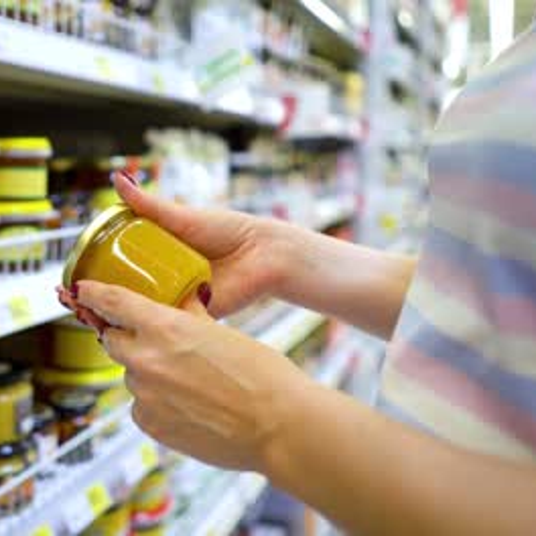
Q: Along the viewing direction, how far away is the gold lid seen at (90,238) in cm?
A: Roughly 84.9 cm
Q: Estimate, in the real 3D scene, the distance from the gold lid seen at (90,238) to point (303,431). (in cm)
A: Roughly 20.1 cm
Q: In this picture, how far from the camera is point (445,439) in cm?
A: Roughly 73.3 cm
